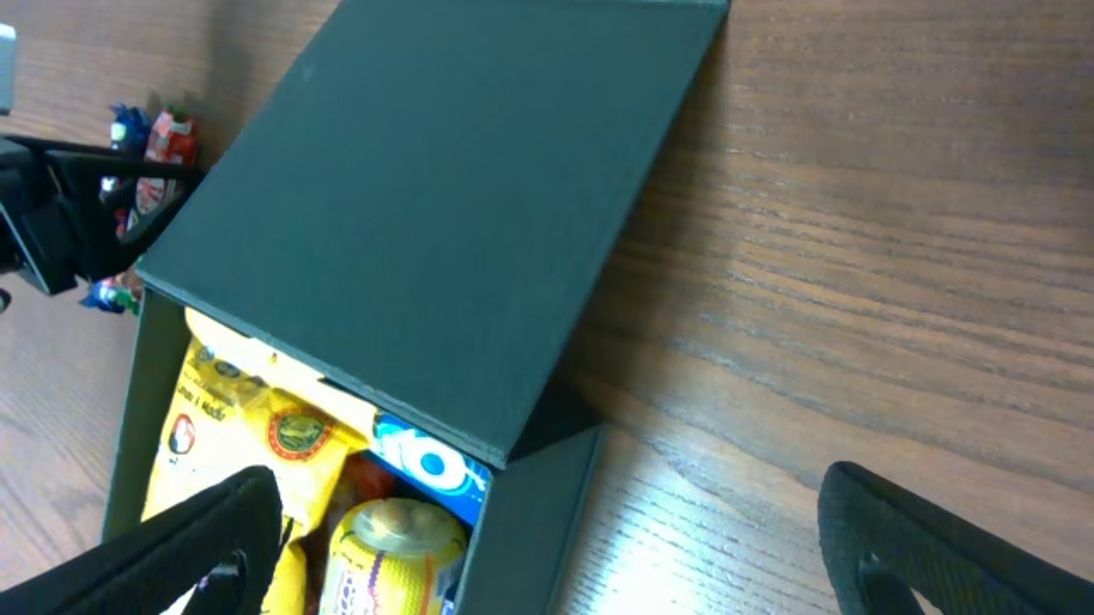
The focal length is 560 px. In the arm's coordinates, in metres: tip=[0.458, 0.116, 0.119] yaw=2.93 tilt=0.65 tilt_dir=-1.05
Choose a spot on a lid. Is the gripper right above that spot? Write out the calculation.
Lid: pixel (394, 231)
Spot straight below the gripper: (698, 408)
Offset right in the picture ≈ -0.097 m
Offset up in the picture ≈ 0.065 m
Picture right, in the arm's axes = (cos(yaw), sin(yaw)) = (cos(2.93), sin(2.93)) = (-0.978, 0.210)
Picture up, in the arm's axes = (-sin(yaw), cos(yaw)) = (-0.210, -0.978)
Move = offset right · picture right + offset up · picture up = -0.097 · (-0.978, 0.210) + 0.065 · (-0.210, -0.978) = (0.081, -0.084) m
Goal = tip + move = (0.458, 0.116) + (0.081, -0.084) = (0.539, 0.032) m
Length of the move = √(0.081² + (-0.084)²) = 0.117 m
Lined up (within 0.02 m)? 0.117 ≥ 0.02, so no
